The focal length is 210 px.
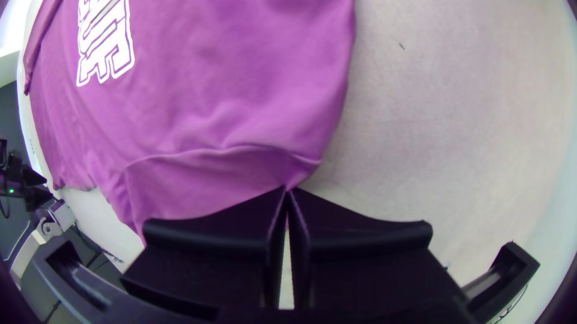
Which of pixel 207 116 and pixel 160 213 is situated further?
pixel 160 213

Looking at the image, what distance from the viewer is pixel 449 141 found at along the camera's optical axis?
0.091m

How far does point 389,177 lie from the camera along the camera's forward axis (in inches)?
4.11

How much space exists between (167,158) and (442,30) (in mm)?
167

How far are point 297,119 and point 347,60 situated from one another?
32 millimetres

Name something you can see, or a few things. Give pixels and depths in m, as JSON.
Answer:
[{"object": "t-shirt", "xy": [210, 186], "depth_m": 0.113}]

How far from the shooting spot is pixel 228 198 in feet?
0.379

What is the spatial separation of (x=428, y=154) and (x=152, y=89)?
0.529 ft

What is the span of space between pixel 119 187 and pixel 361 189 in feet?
0.624

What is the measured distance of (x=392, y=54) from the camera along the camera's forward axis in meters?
0.082

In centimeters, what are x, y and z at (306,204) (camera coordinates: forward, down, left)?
(7.1, 2.4, -0.6)

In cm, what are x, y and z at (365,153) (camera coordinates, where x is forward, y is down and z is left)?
(10.2, 0.8, -4.0)

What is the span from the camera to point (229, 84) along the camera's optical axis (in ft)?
0.301

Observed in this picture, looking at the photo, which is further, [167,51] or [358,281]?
[167,51]

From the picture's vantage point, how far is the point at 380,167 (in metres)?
0.103

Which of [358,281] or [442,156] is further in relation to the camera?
[442,156]

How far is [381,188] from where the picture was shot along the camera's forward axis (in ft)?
0.353

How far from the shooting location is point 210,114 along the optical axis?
97mm
